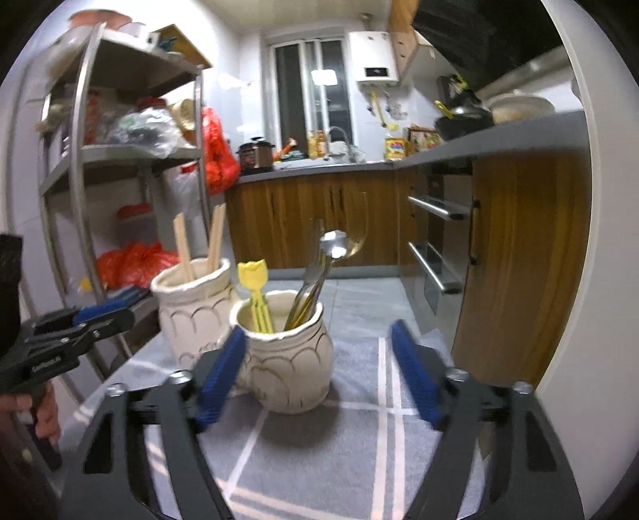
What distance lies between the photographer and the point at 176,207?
3.313 feet

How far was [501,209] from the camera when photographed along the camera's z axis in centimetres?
35.3

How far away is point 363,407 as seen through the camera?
0.201m

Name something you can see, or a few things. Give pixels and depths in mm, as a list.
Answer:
- picks (256, 296): 214 mm
- smaller pot (288, 360): 175 mm

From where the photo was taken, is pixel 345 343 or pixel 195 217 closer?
pixel 345 343

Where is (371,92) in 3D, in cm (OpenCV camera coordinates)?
(43.5, -146.3, 169.8)

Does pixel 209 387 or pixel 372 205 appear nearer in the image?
pixel 209 387

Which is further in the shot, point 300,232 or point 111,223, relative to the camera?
point 300,232

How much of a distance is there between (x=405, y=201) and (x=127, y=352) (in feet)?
4.683

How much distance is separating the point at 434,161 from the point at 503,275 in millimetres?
443

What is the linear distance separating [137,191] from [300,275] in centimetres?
122.3

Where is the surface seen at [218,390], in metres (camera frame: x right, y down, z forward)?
(-0.036, 0.045, 0.074)

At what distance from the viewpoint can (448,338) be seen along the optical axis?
0.659 metres

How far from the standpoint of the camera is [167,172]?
34.48 inches

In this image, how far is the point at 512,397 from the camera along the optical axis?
0.053 m

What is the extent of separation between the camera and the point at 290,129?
2.055m

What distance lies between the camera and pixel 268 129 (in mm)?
1950

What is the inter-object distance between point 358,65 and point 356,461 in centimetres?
225.7
